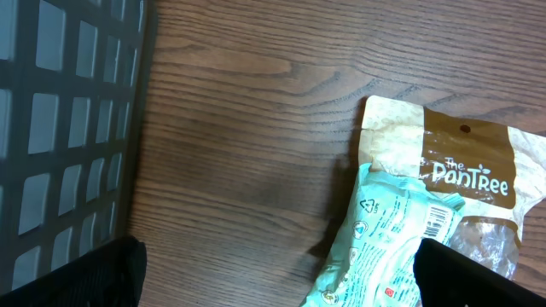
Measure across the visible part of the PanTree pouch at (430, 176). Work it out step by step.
Real size ≈ 12.9 cm
Edges: (359, 154), (529, 208)
Apparent size = sqrt((529 - 359)^2 + (208 - 154)^2) = 178 px
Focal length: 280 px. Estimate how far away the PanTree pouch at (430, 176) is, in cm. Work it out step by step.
Depth = focal length * real size / apparent size = 280 * 12.9 / 178 = 20.3 cm
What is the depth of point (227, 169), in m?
0.24
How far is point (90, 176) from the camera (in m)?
0.17
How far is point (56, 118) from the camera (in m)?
0.13
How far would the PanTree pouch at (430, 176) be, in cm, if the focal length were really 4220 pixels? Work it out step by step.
Depth = focal length * real size / apparent size = 4220 * 12.9 / 178 = 305.8 cm
